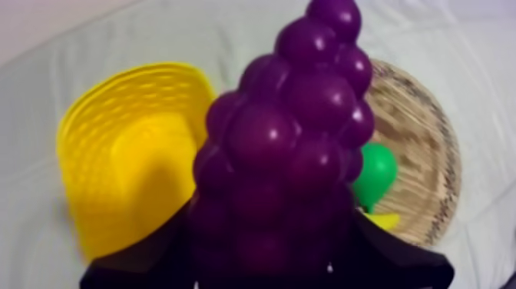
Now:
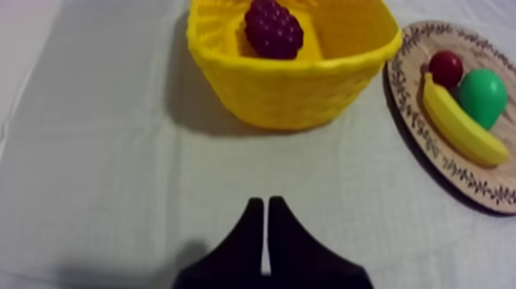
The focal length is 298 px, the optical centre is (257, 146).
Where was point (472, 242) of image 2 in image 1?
out of view
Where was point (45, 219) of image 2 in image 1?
out of view
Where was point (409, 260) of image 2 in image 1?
out of view
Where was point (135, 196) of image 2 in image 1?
out of view
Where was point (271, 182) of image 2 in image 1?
out of view
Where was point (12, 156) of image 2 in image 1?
out of view
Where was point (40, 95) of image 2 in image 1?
out of view
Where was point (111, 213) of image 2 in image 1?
out of view
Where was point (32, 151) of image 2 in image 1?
out of view
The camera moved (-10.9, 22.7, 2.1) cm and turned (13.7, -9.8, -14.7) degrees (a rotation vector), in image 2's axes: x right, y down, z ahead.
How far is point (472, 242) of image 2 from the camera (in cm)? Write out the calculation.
Match in image 1: out of view, so can't triangulate
Depth ~ 25.2 cm
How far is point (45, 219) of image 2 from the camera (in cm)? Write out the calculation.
Match in image 1: out of view, so can't triangulate
Depth ~ 26.0 cm
